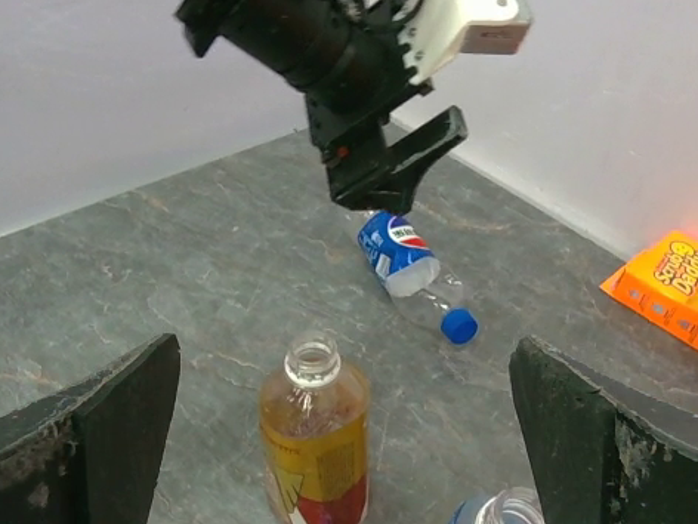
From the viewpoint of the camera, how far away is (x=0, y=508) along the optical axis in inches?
2.84

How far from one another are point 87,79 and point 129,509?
0.707 meters

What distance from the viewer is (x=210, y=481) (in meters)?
0.446

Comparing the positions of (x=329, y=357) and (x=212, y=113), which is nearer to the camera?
(x=329, y=357)

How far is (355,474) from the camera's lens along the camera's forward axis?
1.199ft

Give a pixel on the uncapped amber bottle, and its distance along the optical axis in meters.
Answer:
(312,441), 0.326 meters

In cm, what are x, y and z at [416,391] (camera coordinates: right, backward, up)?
(6.0, -51.6, -11.6)

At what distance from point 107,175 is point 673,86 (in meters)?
0.690

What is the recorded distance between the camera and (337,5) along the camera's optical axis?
0.331 metres

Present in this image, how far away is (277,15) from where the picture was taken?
303mm

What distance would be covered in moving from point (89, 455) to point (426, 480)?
0.395 meters

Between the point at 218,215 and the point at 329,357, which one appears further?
the point at 218,215

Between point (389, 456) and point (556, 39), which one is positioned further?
point (556, 39)

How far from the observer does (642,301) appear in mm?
587

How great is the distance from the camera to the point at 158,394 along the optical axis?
13.2cm

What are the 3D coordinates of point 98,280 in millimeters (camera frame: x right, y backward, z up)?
(-265, -611, -20)

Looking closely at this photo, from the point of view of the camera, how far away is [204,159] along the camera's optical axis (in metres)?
0.829

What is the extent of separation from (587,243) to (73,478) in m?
0.678
